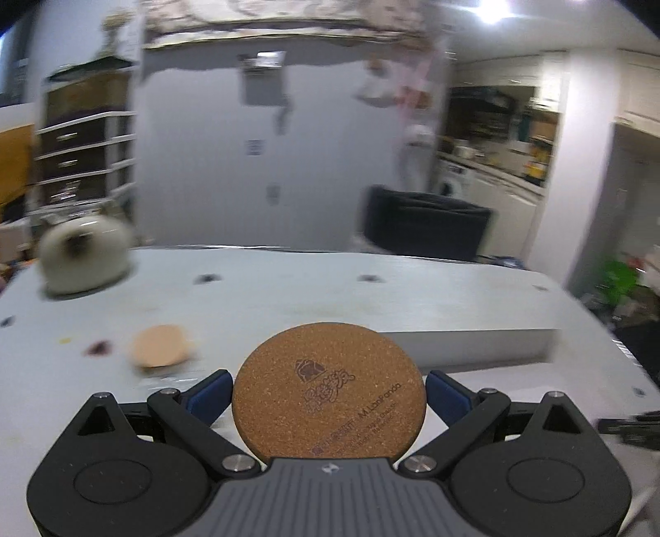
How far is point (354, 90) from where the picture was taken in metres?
0.881

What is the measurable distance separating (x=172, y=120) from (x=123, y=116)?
0.609 ft

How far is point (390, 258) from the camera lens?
57.9 cm

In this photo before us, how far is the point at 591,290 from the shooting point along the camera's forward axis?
139.5 centimetres

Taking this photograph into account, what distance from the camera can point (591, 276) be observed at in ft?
4.575

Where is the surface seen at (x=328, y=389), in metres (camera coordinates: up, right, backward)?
(-0.036, 0.000, -0.123)

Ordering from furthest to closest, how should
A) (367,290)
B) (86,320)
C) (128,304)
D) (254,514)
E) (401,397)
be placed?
1. (367,290)
2. (128,304)
3. (86,320)
4. (401,397)
5. (254,514)

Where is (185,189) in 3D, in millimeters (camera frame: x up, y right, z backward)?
(413, -531, -994)

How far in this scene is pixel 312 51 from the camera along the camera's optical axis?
78.4 cm

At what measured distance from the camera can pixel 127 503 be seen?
0.040m

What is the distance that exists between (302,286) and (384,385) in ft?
1.111

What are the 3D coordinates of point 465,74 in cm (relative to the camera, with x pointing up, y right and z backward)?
(227.8, 136.9, -223.7)

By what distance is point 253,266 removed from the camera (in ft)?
1.594

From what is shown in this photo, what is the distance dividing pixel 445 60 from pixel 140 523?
131.7 centimetres

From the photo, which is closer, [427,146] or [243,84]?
[243,84]

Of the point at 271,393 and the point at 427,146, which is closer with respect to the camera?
the point at 271,393

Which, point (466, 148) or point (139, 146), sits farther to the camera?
point (466, 148)

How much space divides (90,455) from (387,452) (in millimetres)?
99

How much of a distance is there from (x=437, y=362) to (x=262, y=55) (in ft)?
3.372

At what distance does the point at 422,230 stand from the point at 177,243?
0.903 metres

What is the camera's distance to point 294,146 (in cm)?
97.7

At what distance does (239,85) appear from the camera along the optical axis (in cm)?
82.1

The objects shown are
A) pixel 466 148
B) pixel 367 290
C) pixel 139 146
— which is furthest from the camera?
pixel 466 148
